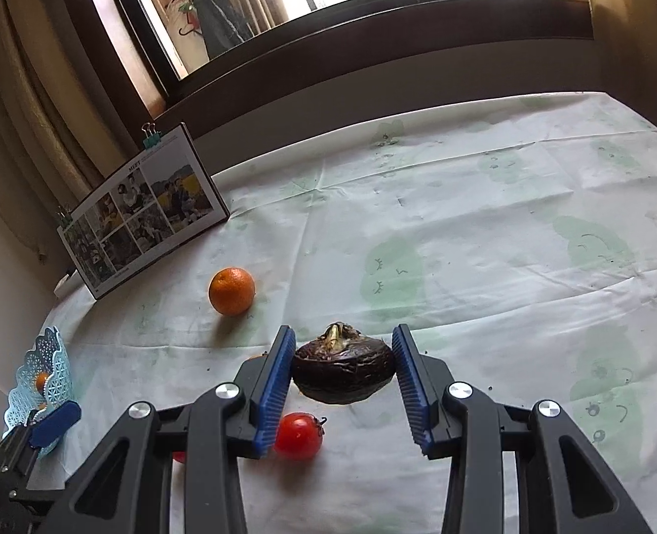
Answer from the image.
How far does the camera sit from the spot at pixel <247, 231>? It's roughly 0.333 metres from the lens.
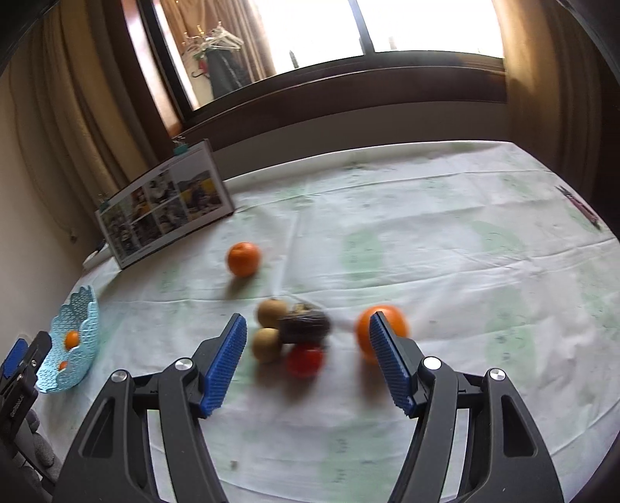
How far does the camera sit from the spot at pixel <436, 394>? It's roughly 0.056 metres from the lens.
